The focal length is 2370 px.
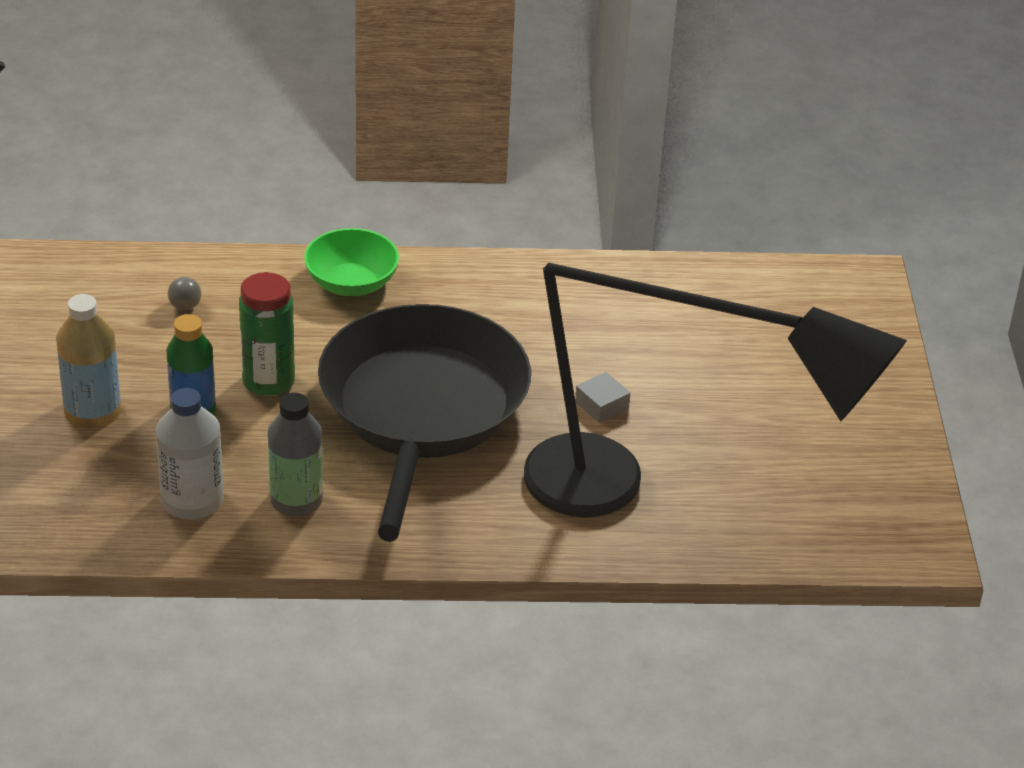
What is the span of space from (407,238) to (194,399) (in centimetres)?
183.0

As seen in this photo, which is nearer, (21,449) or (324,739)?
(21,449)

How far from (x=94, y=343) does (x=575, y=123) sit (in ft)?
6.985

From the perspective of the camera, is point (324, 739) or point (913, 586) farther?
point (324, 739)

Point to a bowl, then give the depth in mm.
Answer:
[351, 261], 2873 mm

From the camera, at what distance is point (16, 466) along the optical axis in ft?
8.465

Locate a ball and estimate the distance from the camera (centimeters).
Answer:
(184, 293), 276.9 centimeters

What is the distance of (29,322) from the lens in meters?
2.768

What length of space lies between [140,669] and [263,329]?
99.6 cm

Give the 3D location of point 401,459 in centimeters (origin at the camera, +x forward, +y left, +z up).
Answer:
(253.9, 11.8, -8.1)

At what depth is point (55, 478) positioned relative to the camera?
256.8cm

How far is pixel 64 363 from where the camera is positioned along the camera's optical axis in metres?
2.580

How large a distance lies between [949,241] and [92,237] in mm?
1549

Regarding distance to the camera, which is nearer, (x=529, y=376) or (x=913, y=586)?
(x=913, y=586)

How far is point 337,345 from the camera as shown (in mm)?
2701

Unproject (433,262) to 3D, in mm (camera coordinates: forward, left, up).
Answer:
(2886, 96, 148)

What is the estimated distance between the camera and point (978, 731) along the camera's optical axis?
134.72 inches

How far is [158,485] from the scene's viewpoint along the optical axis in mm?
2566

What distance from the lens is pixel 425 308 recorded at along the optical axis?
275.0 cm
